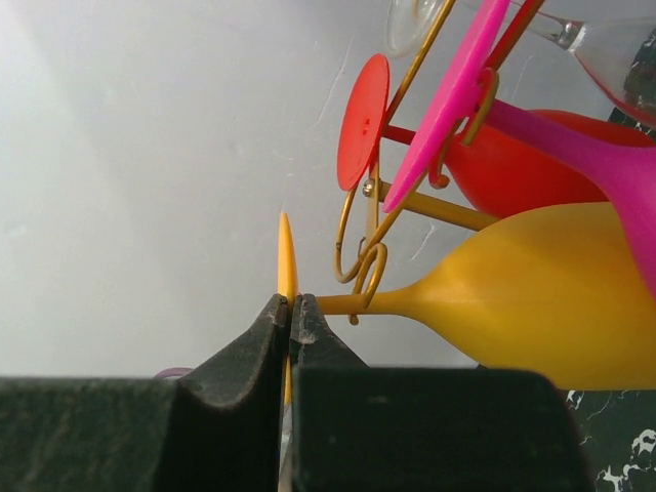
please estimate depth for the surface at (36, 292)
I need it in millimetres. 599 millimetres.
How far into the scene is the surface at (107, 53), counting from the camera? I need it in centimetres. 49.1 centimetres.
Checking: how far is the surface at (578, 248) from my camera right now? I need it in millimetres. 144 millimetres.
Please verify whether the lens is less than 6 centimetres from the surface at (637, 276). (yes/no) No.
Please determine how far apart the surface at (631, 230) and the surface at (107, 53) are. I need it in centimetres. 53.8 centimetres.
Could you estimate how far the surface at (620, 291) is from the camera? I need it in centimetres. 13.7 centimetres.
